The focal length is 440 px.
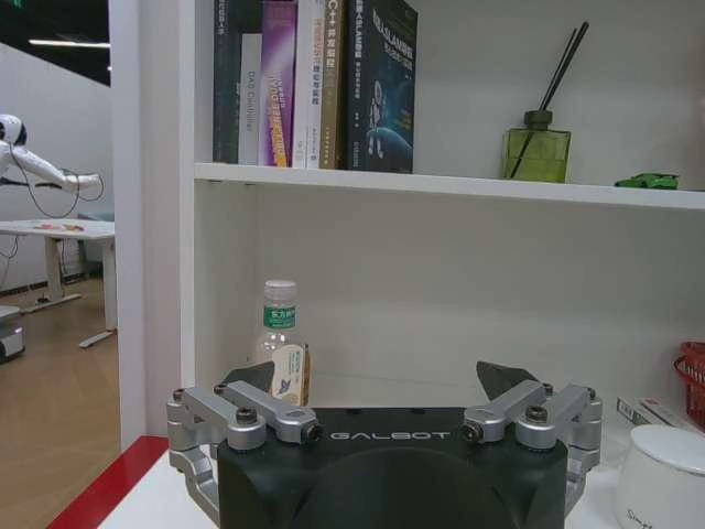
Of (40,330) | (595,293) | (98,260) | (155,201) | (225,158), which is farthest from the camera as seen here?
(98,260)

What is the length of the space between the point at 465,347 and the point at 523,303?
0.119 metres

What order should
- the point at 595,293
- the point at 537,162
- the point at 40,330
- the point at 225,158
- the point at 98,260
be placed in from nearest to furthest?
the point at 225,158 < the point at 537,162 < the point at 595,293 < the point at 40,330 < the point at 98,260

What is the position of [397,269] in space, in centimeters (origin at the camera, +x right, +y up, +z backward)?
(7.0, 0.3, -71.4)

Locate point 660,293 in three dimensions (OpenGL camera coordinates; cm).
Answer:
(48.4, -3.5, -68.3)

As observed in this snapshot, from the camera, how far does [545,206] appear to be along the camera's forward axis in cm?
55.2

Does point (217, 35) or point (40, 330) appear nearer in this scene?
point (217, 35)

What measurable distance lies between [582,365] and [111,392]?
2.205m

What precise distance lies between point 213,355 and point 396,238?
33.0cm

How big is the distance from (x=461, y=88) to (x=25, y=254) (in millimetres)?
4650

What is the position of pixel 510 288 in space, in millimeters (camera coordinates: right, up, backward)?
(252, -27, -702)

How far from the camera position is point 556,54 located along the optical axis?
0.640 meters

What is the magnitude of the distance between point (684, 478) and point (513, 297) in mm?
356

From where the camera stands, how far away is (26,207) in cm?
388.5

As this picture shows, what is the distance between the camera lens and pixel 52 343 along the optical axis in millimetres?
2792

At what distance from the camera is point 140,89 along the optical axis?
27.81 inches

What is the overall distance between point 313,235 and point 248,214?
109 millimetres

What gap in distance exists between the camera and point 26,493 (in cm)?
145.2

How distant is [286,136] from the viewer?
530 millimetres

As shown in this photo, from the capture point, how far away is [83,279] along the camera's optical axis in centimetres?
465.8

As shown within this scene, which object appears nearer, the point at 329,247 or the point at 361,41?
the point at 361,41

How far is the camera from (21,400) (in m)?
2.053

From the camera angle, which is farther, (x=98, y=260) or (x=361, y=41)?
(x=98, y=260)
